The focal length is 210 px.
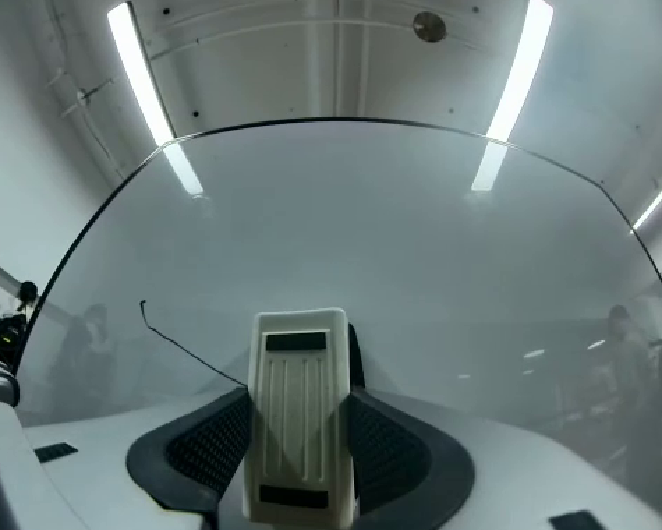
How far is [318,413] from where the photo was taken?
0.274 ft

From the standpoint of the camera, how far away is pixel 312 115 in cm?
189.7

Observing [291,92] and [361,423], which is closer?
[361,423]

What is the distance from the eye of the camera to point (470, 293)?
160 millimetres

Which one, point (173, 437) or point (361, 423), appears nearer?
point (173, 437)

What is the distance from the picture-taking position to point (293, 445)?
0.079 meters

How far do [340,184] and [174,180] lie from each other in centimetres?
26.3

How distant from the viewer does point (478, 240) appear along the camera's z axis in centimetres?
19.6

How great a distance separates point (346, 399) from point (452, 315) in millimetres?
108

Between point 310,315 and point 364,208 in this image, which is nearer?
point 310,315

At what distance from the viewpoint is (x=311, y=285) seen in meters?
0.163

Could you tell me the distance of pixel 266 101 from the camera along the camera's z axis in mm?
1799

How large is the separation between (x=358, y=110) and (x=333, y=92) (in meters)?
0.305

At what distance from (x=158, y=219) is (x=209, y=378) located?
0.221 metres

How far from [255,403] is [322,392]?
0.110 feet

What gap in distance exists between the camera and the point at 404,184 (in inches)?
9.82

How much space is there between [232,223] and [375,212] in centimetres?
15.0

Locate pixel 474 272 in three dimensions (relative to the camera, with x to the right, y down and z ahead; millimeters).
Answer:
(129, 5, 172)

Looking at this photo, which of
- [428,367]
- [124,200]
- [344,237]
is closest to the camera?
[428,367]

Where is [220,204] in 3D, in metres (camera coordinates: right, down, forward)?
(-0.130, -0.075, 0.228)

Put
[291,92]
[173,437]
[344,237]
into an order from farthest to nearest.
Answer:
[291,92], [344,237], [173,437]

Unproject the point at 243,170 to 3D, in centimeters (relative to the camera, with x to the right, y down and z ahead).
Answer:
(-12.3, -13.7, 27.5)

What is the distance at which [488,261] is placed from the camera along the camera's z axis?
0.181 metres
